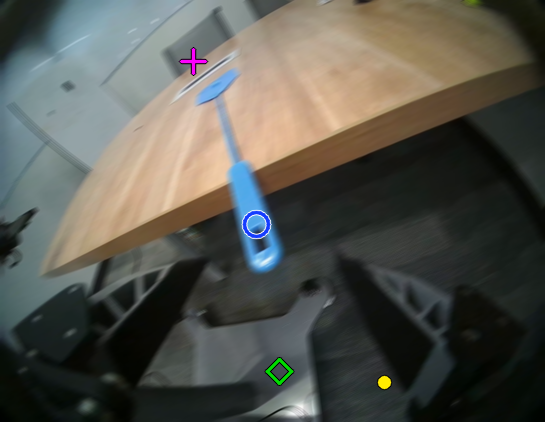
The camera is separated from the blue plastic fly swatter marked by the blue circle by 5.4 in.
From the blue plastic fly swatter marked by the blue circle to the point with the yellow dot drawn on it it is 30.4 in.
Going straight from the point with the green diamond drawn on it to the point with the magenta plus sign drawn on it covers 63.7 in.
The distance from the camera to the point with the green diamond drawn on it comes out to 25.7 in.
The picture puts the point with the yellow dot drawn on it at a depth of 21.0 in.
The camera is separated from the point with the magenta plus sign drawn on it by 45.4 in.
